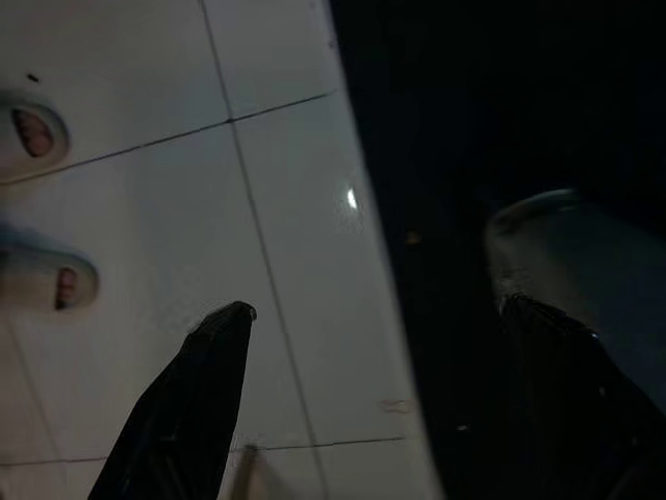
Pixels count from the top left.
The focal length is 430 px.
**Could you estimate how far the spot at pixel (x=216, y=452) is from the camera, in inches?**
I'd estimate 3.3in.

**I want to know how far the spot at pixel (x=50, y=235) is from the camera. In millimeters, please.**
Roughly 830mm from the viewpoint.

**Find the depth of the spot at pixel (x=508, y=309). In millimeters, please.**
It's about 111mm away.

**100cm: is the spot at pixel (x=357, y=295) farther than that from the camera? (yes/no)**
No

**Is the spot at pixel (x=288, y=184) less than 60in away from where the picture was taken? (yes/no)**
Yes

